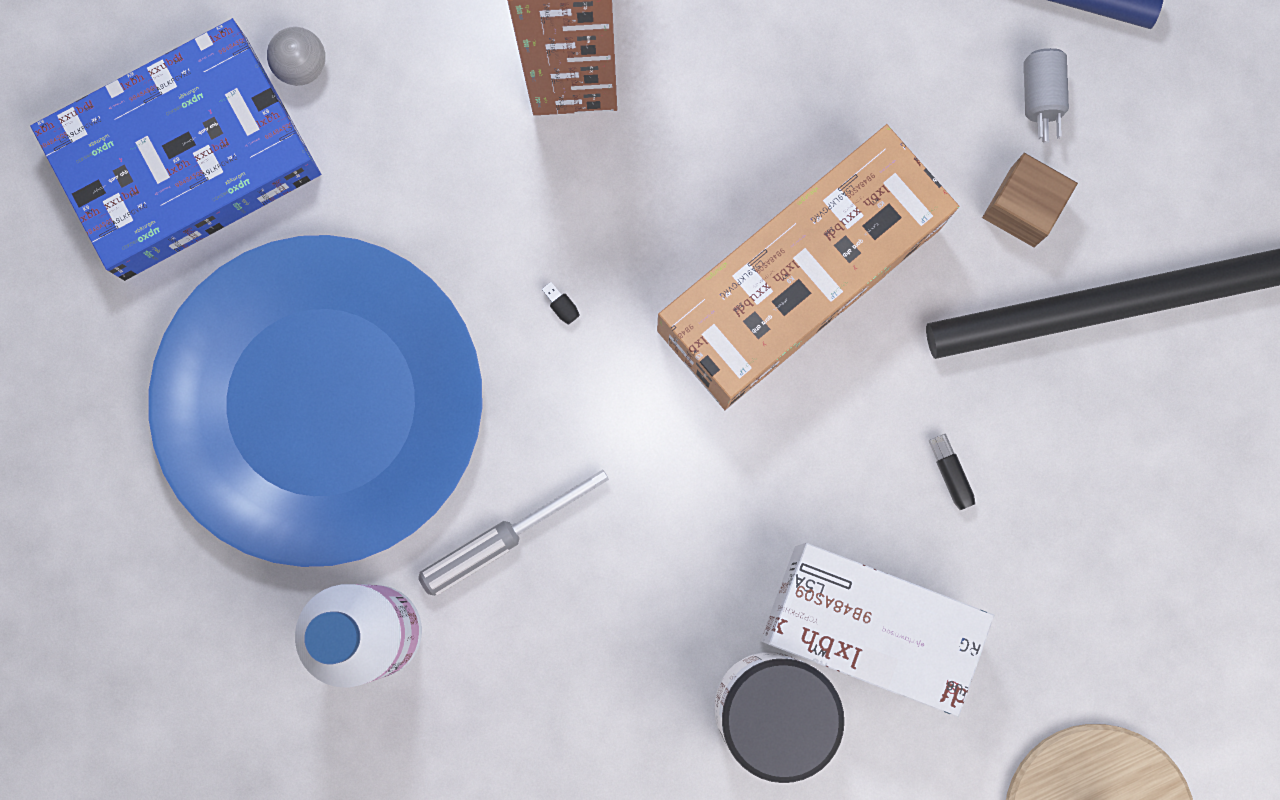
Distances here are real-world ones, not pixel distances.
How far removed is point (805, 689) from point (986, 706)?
17.3 centimetres

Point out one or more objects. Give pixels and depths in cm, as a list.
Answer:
- can (779,717): 95.8 cm
- block (1030,200): 106.6 cm

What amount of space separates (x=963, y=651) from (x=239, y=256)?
0.544 m

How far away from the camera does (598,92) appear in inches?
42.22

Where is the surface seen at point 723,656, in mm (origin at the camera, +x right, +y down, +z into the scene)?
(56, 172, 1071)

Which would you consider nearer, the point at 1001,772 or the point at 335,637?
the point at 335,637

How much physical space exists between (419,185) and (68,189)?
233mm

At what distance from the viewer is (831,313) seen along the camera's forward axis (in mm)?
1027

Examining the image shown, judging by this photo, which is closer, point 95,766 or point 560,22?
point 560,22

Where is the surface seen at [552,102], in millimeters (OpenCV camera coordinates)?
(-60, -203, 1088)

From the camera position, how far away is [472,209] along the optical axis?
1108mm

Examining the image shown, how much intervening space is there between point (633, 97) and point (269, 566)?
0.409 metres

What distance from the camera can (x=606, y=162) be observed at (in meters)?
1.112

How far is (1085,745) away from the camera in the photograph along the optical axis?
1051 mm

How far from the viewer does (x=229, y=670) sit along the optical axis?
1.070 metres

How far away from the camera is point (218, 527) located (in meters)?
1.061

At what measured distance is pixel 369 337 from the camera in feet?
3.587
